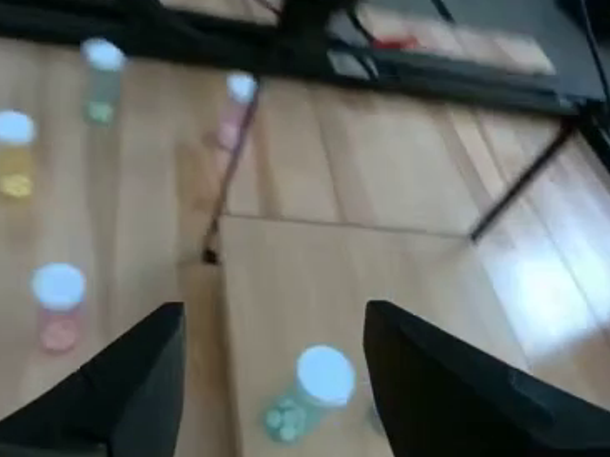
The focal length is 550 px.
Operator: Is the list [the small yellowish bottle at pixel 12,127, the white cap at pixel 324,366] already sorted by image x from smallest to largest, with x growing rightward?
Robot: yes
Operator: From the viewpoint of someone facing the lens, which side is the small yellowish bottle at pixel 12,127 on when compared to the white cap at pixel 324,366, left or right?
Robot: right
Operator: Suppose someone nudged the pink bottle at pixel 57,282 farther from the gripper. In the camera's view, would it shift right or left?
Robot: left
Operator: If the gripper needs to reach the pink bottle at pixel 57,282, does it go left or right from the camera's viewpoint?
Robot: left
